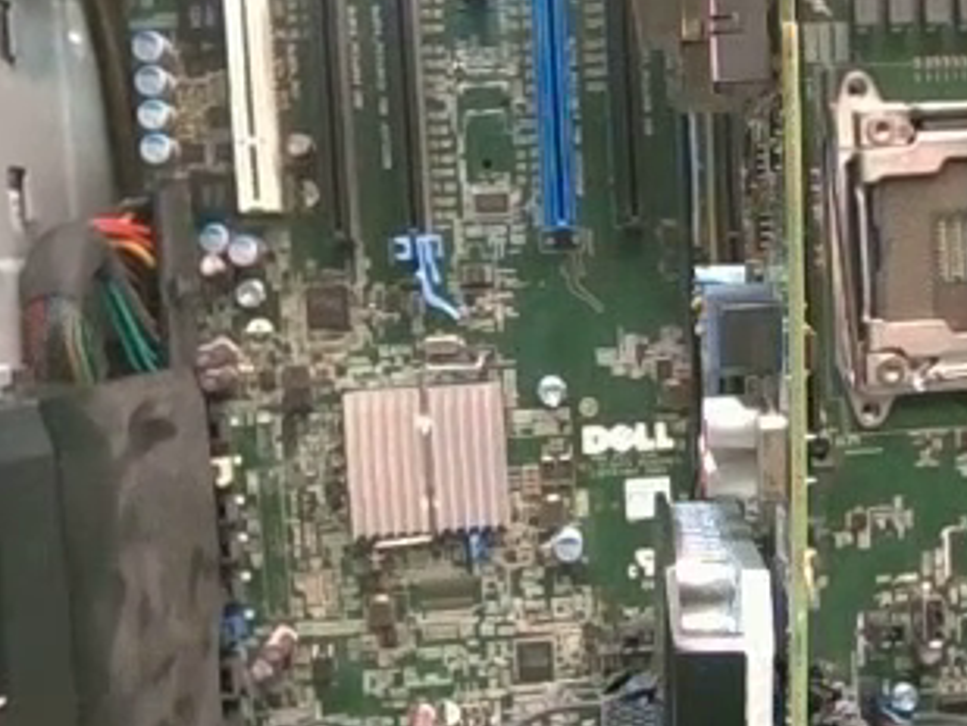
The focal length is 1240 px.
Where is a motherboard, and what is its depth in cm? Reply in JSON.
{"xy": [492, 267], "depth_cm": 35.2}
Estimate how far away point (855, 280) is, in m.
0.36
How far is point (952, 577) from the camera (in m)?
0.37
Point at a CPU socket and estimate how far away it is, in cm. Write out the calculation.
Location: (952, 201)
Opposite edges: (949, 103), (962, 390)
Apparent size = √((962 − 949)² + (390 − 103)²) = 287 px
Actual size ≈ 8.4 cm
Distance = focal length × actual size ÷ apparent size = 1240 × 8.4 ÷ 287 = 36.3 cm
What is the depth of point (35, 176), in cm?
29.1
